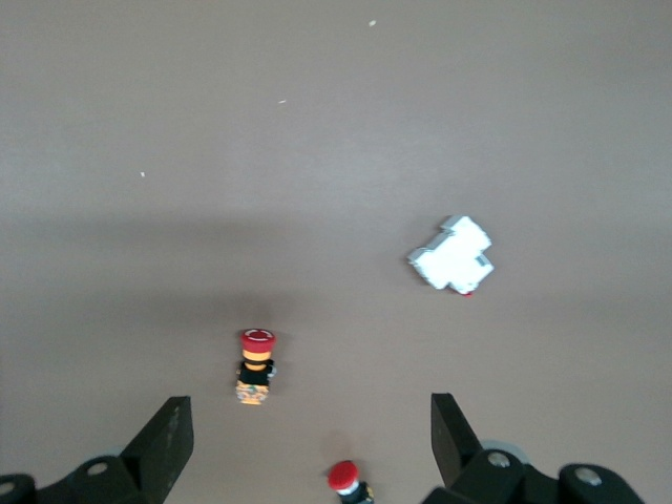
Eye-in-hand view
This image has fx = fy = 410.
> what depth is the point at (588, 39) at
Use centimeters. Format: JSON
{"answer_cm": 45.4}
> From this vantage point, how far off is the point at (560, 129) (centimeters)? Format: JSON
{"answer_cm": 46.5}
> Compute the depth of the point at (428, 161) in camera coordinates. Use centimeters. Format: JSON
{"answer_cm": 45.6}
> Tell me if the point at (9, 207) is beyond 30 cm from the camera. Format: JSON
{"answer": true}
